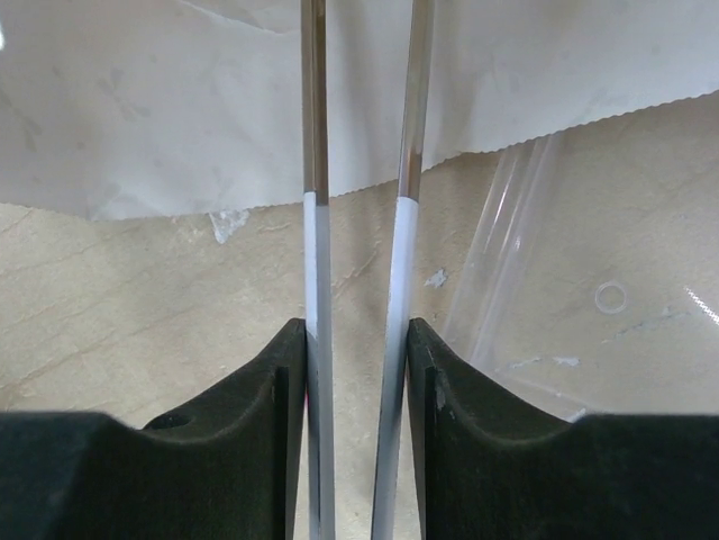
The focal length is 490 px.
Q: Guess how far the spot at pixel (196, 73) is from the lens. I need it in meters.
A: 0.183 m, roughly.
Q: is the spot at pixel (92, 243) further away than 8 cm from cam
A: yes
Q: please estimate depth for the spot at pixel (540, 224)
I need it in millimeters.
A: It's roughly 169 mm from the lens.
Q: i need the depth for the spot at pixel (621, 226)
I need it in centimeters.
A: Roughly 16.4 cm from the viewpoint.
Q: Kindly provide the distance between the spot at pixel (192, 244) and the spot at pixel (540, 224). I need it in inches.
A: 5.3 in
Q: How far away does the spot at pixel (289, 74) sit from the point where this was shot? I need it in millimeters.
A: Depth: 180 mm.
